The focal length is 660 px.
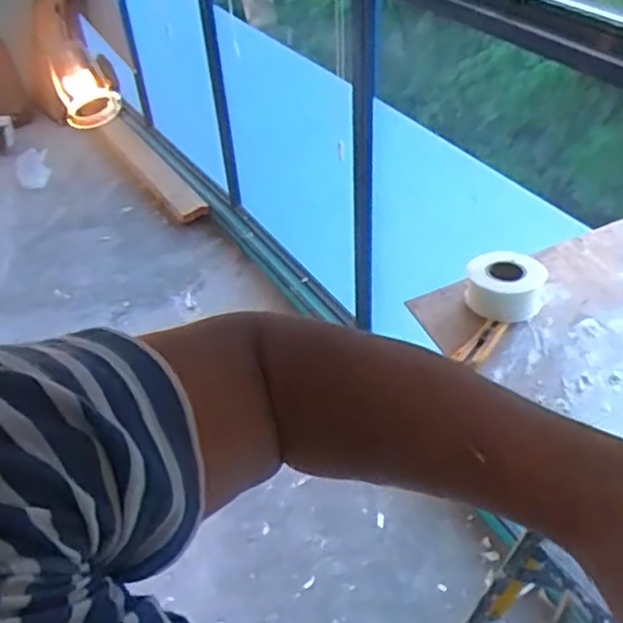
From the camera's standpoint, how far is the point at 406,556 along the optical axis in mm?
2429

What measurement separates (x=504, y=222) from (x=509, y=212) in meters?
0.041

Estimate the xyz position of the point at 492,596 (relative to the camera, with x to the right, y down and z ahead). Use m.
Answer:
(0.312, 0.490, 1.136)

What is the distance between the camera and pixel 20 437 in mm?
251

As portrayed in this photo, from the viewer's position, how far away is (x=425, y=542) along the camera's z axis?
8.047 feet

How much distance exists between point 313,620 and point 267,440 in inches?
85.25

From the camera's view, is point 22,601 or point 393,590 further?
point 393,590

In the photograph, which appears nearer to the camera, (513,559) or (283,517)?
(513,559)

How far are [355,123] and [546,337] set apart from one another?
1.958 metres

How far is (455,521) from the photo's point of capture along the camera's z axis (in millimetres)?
2487

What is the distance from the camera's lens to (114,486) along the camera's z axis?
0.274m

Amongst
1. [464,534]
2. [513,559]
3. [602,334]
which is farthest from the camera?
[464,534]

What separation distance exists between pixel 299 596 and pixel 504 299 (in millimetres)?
1800

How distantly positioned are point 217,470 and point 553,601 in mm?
2218

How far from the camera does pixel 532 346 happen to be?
92.8 cm

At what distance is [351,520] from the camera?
256.2cm

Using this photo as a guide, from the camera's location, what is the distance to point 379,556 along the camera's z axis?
244.5 cm

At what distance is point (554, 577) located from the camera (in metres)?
1.001

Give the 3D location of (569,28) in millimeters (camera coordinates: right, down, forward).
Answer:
(611, -669, 1561)

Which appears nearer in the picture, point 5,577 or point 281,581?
point 5,577

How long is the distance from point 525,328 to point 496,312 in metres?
0.045

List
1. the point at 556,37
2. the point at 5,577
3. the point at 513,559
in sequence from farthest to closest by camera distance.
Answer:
the point at 556,37 → the point at 513,559 → the point at 5,577

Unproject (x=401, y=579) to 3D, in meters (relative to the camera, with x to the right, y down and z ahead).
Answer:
(0.326, 0.967, 2.377)
